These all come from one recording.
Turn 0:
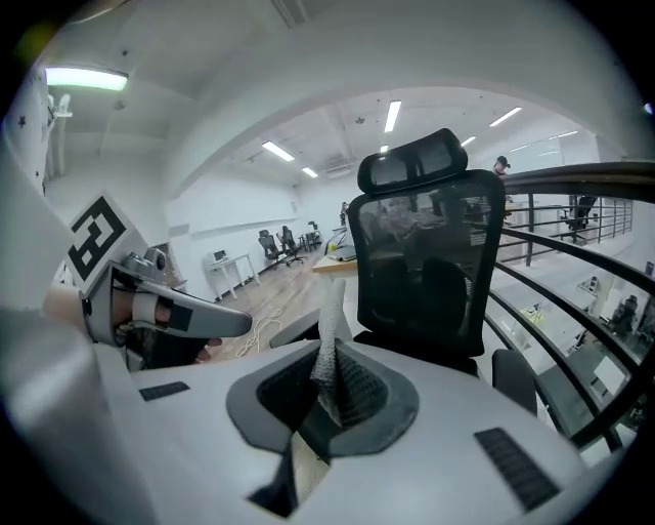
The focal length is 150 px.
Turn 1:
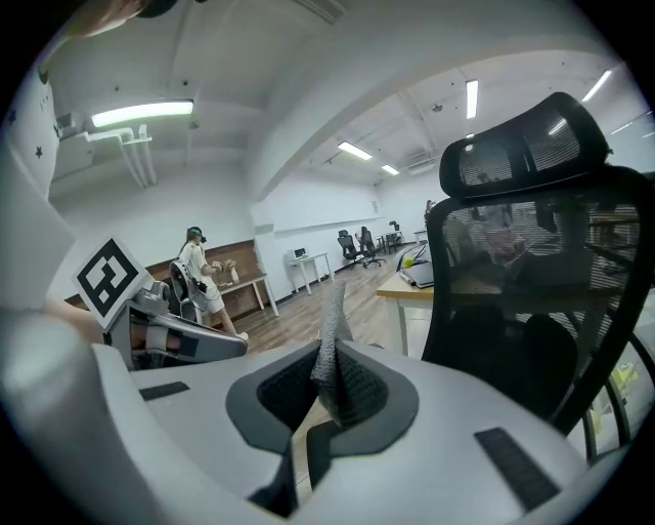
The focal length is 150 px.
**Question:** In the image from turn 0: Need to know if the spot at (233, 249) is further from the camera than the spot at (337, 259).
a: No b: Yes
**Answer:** b

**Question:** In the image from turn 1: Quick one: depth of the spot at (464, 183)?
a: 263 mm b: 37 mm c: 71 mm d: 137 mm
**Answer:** a

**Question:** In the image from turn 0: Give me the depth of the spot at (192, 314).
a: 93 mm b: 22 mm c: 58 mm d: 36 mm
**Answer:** a

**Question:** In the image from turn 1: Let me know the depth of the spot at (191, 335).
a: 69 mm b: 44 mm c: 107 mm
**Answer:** c

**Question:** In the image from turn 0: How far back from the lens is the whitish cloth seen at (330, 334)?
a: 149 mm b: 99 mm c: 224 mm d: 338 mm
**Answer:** b

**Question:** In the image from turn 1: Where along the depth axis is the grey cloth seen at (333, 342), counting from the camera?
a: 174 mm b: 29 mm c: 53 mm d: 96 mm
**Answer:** d

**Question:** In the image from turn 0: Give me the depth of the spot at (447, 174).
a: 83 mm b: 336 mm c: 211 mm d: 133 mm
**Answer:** b

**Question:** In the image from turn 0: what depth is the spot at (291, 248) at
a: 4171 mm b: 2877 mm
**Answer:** a

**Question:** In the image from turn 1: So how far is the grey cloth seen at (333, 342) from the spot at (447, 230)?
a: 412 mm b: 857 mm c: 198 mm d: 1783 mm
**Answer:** a

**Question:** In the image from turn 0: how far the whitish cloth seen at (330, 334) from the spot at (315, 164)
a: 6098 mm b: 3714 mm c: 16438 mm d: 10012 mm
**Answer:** a

